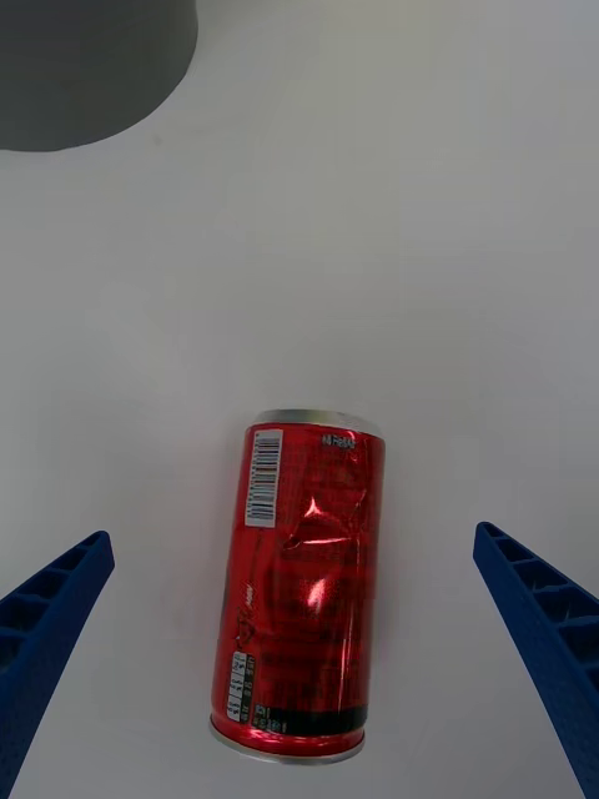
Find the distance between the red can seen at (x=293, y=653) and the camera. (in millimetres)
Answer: around 147mm
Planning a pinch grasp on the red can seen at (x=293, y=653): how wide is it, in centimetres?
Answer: around 4.8cm
